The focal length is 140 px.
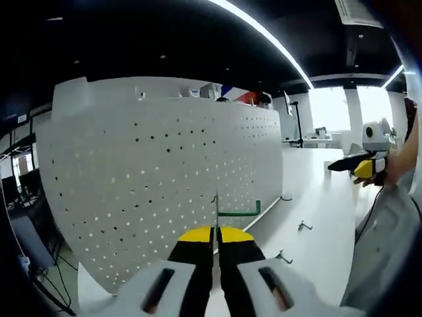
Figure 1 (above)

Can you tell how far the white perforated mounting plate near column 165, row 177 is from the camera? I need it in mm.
About 229 millimetres.
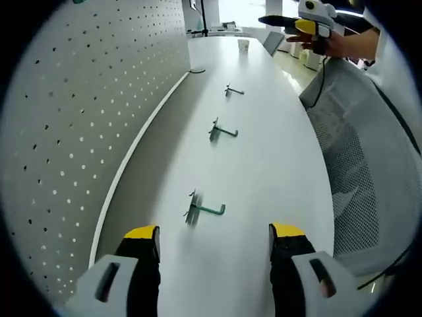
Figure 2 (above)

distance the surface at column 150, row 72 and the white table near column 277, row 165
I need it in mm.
Somewhere around 302 millimetres.
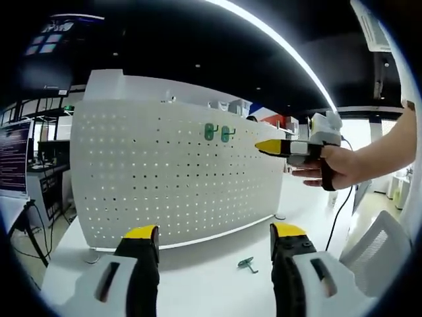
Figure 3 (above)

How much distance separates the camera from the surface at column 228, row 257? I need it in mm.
It's roughly 297 millimetres from the lens.
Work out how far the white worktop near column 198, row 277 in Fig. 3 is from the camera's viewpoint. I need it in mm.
Depth: 222 millimetres.
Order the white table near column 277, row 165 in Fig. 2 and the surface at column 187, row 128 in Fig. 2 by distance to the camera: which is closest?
The white table near column 277, row 165 in Fig. 2, it seems.
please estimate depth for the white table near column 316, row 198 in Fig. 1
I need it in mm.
Roughly 464 millimetres.
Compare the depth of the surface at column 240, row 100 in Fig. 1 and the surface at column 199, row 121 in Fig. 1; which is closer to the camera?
It's the surface at column 199, row 121 in Fig. 1.
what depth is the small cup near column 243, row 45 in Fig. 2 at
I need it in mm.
I'd say 566 millimetres.
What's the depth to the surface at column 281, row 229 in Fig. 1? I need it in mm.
Close to 356 millimetres.
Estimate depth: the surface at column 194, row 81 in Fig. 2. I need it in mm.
Roughly 374 millimetres from the viewpoint.
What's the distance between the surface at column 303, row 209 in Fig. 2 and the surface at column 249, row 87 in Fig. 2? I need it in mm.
Close to 325 millimetres.
